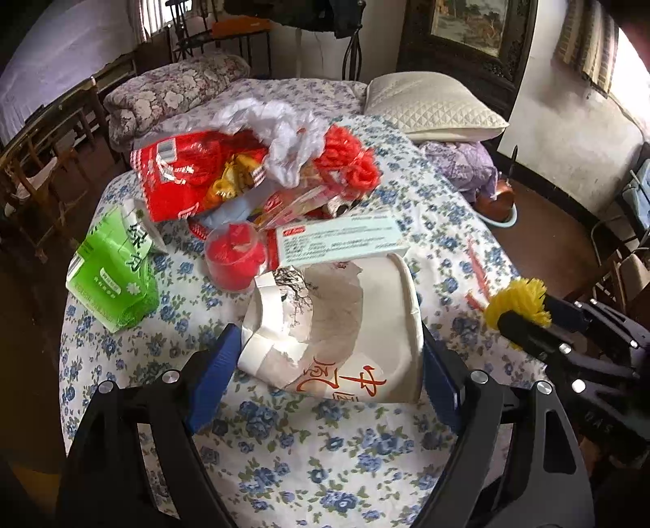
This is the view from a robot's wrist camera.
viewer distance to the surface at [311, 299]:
12.4cm
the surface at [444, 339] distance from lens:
16.7cm
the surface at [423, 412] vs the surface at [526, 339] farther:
the surface at [423, 412]
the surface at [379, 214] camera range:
21.0cm
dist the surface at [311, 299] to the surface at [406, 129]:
53.5cm
